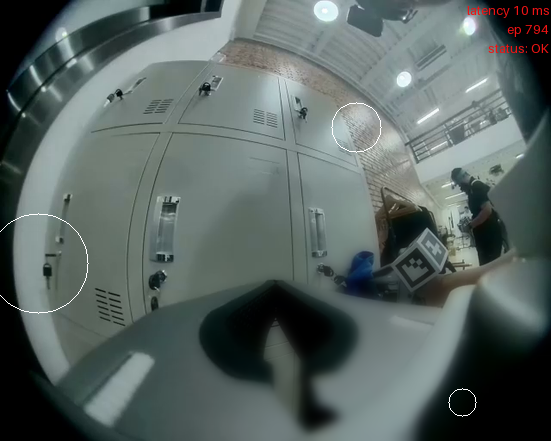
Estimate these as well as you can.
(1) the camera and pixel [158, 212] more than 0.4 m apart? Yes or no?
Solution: No
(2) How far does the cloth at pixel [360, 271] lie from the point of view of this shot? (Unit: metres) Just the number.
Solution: 0.25
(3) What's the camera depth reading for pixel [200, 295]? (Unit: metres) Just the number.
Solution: 0.17
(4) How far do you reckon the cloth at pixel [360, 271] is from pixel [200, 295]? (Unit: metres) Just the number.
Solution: 0.32
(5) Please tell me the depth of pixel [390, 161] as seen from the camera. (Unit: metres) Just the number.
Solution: 2.27
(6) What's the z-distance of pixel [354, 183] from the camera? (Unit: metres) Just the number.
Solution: 0.37
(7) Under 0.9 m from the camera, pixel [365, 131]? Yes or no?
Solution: No
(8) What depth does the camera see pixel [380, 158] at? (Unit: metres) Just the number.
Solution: 2.05
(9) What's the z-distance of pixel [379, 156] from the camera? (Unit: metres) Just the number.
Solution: 2.07
